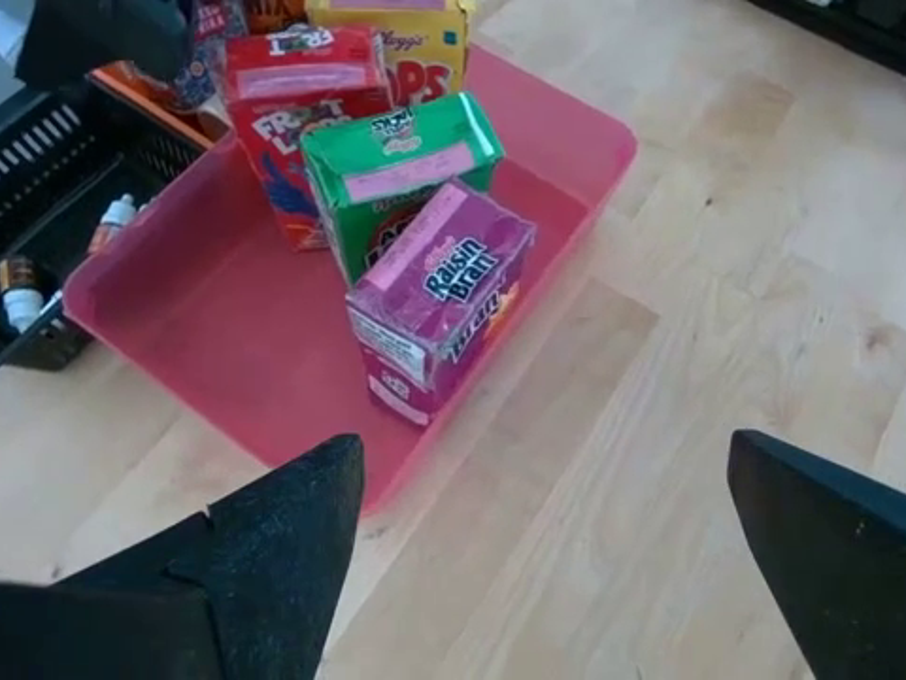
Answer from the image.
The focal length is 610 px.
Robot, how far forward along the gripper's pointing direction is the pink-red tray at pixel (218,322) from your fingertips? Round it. 0.24 m.
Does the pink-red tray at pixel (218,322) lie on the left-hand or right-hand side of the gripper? Left.
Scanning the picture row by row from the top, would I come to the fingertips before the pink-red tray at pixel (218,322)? No.
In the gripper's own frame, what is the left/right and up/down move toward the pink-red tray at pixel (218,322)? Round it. Left: 0.17 m, down: 0.05 m.
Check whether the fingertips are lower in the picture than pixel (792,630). No.
